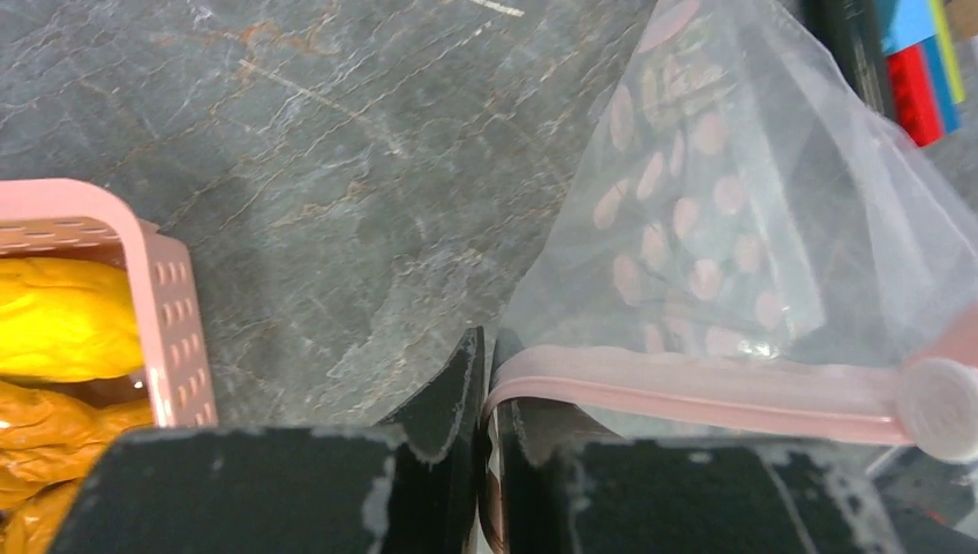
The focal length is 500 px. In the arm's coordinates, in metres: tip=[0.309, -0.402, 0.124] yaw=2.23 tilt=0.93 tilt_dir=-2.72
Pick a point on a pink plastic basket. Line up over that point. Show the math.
Pink plastic basket: at (66, 219)
Spot straight below the gripper: (427, 317)
Gap right in the image ≈ -0.119 m
Gap up in the image ≈ 0.037 m
Image right, in the arm's axes = (cos(yaw), sin(yaw)) = (cos(2.23), sin(2.23)) = (-0.612, 0.790)
Image up, in the arm's axes = (-sin(yaw), cos(yaw)) = (-0.790, -0.612)
Move = gap right × image right + gap up × image up = -0.119 × (-0.612, 0.790) + 0.037 × (-0.790, -0.612) = (0.044, -0.117) m
Goal = tip + move = (0.309, -0.402) + (0.044, -0.117) = (0.353, -0.519) m
Distance to move = √(0.044² + (-0.117)²) = 0.125 m
Lined up to begin with (within 0.02 m)? 0.125 ≥ 0.02, so no
